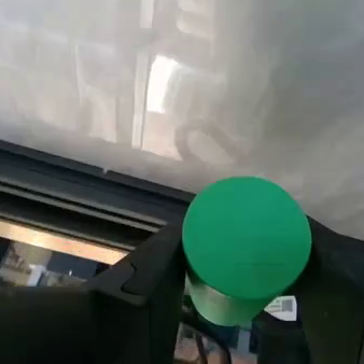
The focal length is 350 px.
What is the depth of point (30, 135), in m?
0.166
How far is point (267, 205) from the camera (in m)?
0.088
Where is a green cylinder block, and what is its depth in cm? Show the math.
Pixel: (244, 247)
Edges: (194, 197), (279, 294)
Span in the image = sqrt((279 - 194)^2 + (294 - 197)^2) = 129 px
Actual span ≈ 3.0 cm
Distance = focal length * actual span / span in the image = 350 * 3.0 / 129 = 8.1 cm
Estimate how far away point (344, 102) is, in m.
0.112
